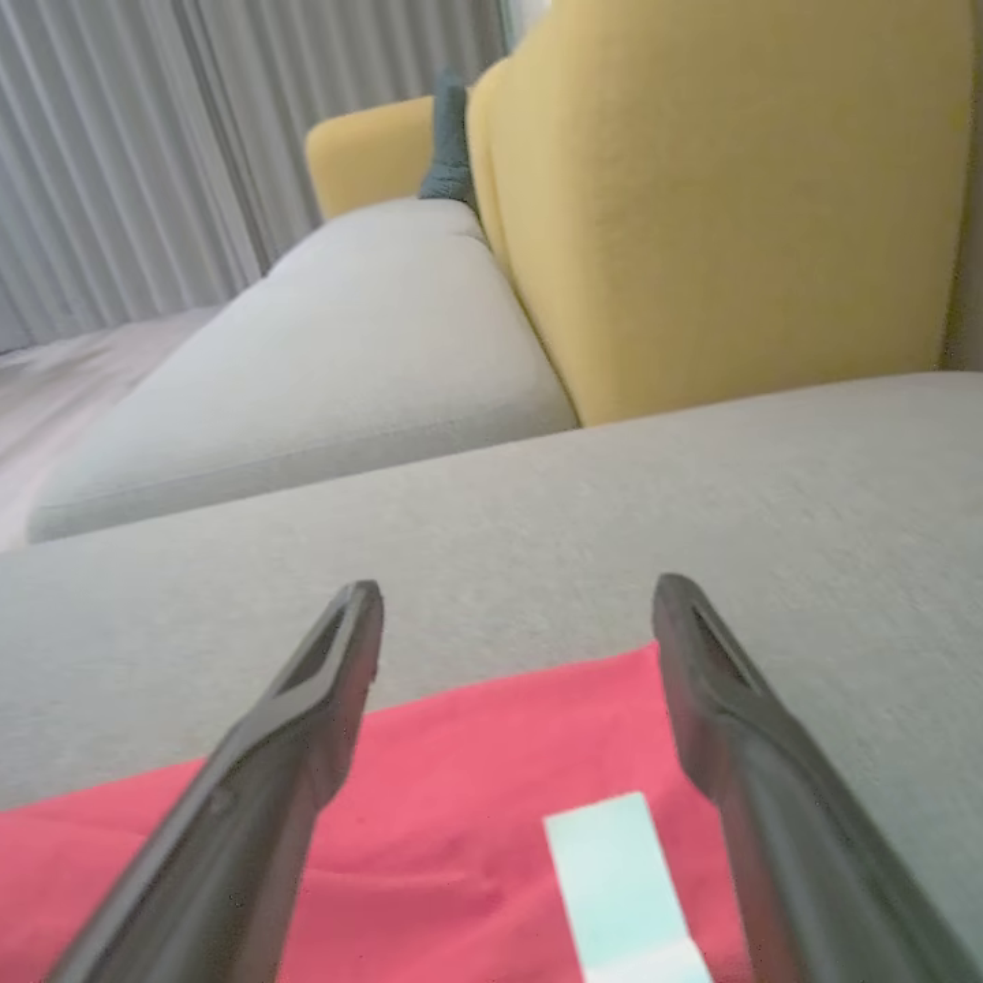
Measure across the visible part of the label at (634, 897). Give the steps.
True size ≈ 2.6 cm
Opposite edges: (568, 918), (673, 886)
Size in pixels = √((673 - 568)² + (918 - 886)²) = 110 px
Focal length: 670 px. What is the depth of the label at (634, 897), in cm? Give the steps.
Distance = focal length × true size / size in pixels = 670 × 2.6 / 110 = 15.8 cm
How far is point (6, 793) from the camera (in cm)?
24.7
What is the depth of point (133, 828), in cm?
21.2
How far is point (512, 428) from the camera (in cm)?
64.0
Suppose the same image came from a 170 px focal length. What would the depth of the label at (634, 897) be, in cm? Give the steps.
Distance = focal length × true size / size in pixels = 170 × 2.6 / 110 = 4.0 cm
